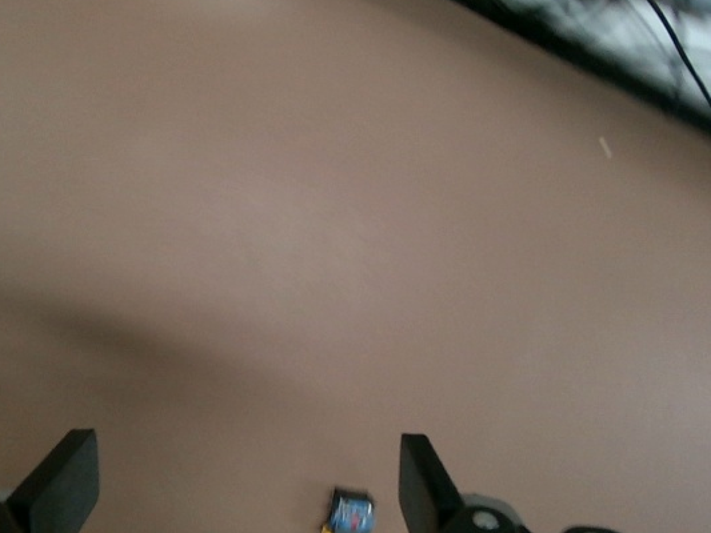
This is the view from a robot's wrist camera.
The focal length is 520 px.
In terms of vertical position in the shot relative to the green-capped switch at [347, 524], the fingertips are further up.
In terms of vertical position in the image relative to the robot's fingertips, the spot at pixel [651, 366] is further up.
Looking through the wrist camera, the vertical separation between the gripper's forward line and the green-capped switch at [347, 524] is 20.1 centimetres down.
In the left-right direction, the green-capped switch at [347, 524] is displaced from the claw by 6.5 centimetres right.
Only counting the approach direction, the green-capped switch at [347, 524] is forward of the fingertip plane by 25.8 centimetres.
